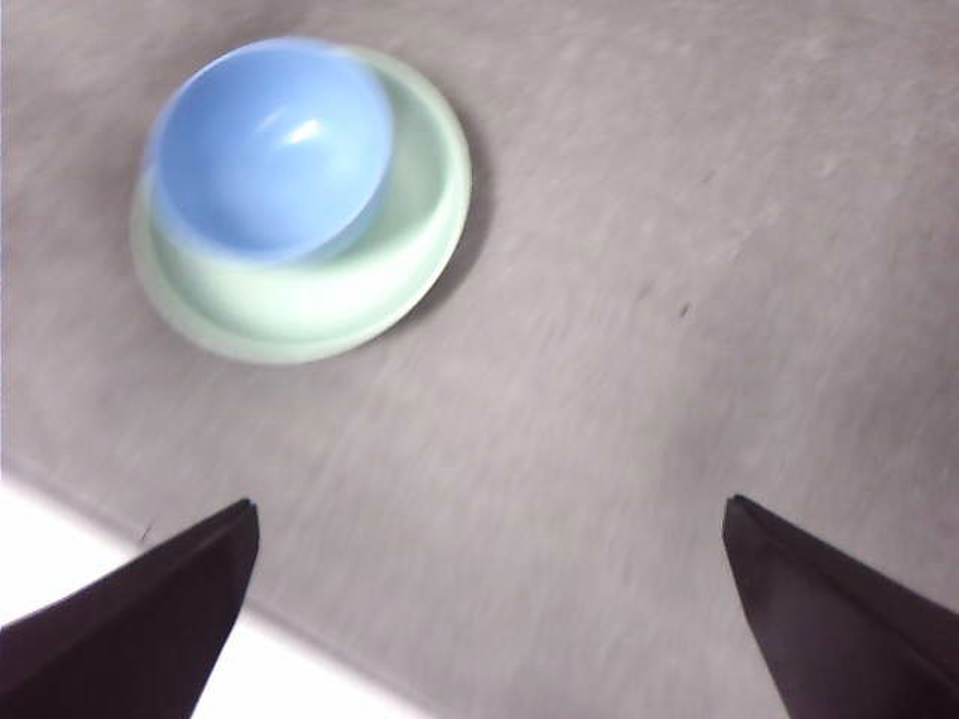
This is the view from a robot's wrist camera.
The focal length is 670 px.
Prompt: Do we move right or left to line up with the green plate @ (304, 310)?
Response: left

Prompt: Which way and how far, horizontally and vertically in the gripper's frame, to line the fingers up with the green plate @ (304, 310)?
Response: left by 11.0 centimeters / down by 4.7 centimeters

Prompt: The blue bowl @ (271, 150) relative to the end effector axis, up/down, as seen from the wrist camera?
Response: up by 4.0 centimeters

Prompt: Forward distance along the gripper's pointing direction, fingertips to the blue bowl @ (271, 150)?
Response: approximately 33.0 centimeters

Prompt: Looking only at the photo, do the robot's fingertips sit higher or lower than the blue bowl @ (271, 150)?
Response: lower

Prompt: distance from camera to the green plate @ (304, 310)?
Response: approximately 39.9 centimeters

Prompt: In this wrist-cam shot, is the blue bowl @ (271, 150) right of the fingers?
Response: no

